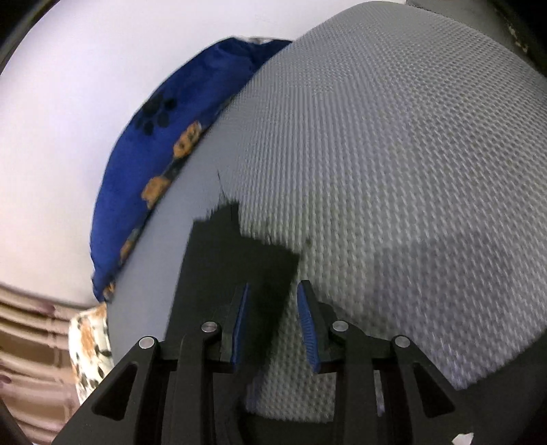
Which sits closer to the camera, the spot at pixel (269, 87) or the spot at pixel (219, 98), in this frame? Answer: spot at pixel (269, 87)
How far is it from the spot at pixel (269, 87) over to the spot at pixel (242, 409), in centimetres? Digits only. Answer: 27.9
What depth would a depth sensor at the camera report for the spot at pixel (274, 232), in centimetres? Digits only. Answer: 12.8
